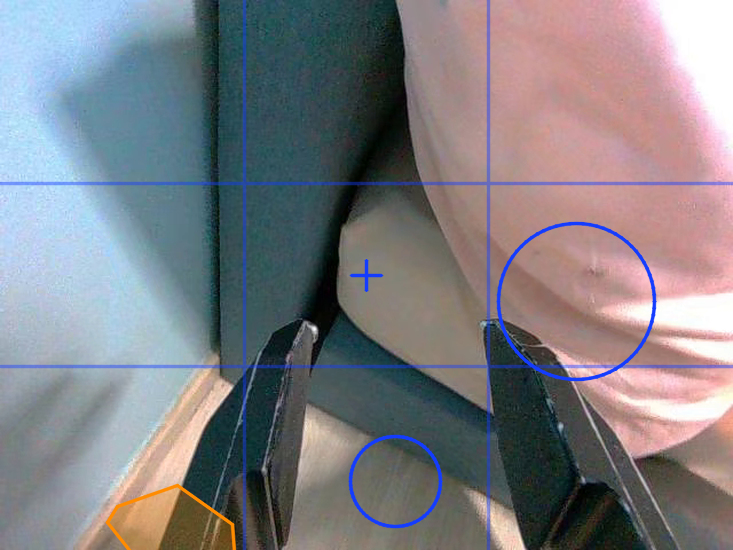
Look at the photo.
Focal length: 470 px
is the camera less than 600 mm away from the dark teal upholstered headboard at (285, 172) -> Yes.
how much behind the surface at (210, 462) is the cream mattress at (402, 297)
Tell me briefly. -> That's about 302 mm.
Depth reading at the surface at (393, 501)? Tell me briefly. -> Its depth is about 632 mm.
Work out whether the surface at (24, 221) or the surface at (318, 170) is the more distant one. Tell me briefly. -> The surface at (318, 170) is further.
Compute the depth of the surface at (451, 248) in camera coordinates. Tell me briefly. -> Close to 301 mm.
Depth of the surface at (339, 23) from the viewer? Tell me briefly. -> It's 230 mm away.
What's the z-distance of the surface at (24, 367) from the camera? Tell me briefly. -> 259 mm.
